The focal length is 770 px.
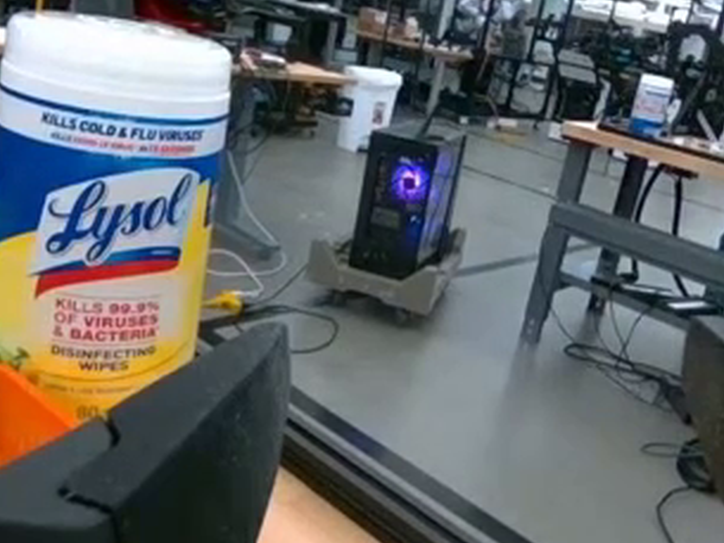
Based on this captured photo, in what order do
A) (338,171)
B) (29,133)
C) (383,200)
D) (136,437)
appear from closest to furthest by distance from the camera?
(136,437) → (29,133) → (383,200) → (338,171)

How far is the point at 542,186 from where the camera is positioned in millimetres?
4650

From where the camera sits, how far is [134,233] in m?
0.355

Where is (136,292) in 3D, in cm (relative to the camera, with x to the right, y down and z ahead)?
(-10.5, 0.9, 36.8)

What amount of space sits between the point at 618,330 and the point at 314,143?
2520 millimetres

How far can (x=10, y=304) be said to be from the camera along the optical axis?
37.6 centimetres

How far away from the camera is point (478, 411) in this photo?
2.268 metres

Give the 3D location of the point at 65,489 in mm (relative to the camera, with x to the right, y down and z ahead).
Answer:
(-23, 17, 63)

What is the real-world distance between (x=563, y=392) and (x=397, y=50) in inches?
123.94

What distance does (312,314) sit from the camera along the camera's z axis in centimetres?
270.5

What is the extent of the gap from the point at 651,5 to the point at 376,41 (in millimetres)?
1754

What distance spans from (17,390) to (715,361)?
32.8 centimetres

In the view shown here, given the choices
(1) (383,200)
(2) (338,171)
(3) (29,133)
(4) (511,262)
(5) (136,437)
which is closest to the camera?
(5) (136,437)

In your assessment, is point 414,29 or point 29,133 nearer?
point 29,133

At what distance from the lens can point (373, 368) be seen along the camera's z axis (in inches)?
94.87

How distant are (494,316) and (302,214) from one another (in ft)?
3.638

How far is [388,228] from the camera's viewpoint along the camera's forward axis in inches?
110.45

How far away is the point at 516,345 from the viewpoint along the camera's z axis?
2760 mm

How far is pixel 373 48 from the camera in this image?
16.400 ft

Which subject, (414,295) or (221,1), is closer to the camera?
(414,295)

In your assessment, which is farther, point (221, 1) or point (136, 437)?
point (221, 1)

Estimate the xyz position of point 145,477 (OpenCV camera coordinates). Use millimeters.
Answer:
(-18, 17, 65)

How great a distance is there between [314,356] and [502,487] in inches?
29.05
